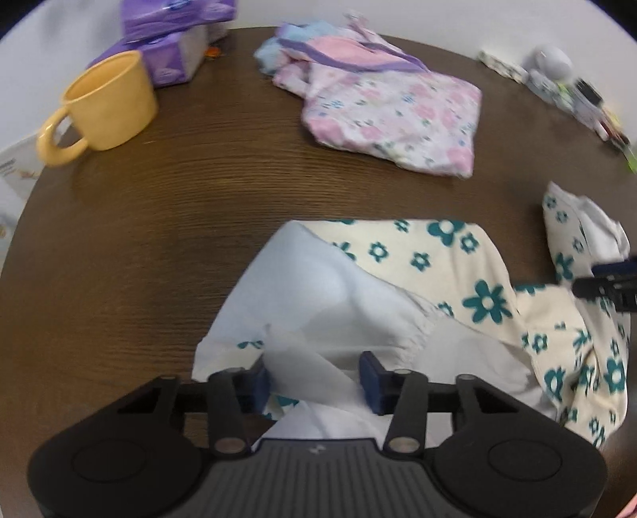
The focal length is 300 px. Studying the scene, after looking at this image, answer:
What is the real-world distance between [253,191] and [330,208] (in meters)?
0.062

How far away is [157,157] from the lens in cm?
22.7

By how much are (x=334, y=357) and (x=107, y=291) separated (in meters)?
0.172

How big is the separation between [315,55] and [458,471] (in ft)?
1.054

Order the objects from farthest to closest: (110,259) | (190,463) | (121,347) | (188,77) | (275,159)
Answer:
(188,77)
(275,159)
(110,259)
(121,347)
(190,463)

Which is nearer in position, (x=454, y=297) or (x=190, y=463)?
(x=190, y=463)

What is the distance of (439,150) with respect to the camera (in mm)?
219

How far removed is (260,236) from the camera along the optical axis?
20.7 centimetres

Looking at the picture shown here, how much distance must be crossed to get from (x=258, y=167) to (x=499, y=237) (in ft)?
0.720

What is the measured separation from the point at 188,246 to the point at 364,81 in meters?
0.211

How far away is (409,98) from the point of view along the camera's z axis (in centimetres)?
21.3

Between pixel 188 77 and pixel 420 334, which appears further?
pixel 188 77

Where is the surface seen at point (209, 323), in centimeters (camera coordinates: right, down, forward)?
(-7.1, 2.3, 18.3)

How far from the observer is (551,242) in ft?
0.722

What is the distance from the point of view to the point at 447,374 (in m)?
0.162

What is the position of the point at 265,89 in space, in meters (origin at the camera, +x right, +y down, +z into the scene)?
(-0.059, -0.222, 0.272)

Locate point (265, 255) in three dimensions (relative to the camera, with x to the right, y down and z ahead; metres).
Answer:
(-0.034, -0.021, 0.186)

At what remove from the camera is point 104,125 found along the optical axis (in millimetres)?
202

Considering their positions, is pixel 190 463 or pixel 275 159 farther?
pixel 275 159

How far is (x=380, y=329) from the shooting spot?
0.170 metres

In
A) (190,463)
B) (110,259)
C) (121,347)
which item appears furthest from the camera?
(110,259)

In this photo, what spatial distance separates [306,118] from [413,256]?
0.141m

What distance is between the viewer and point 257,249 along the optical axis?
203 mm
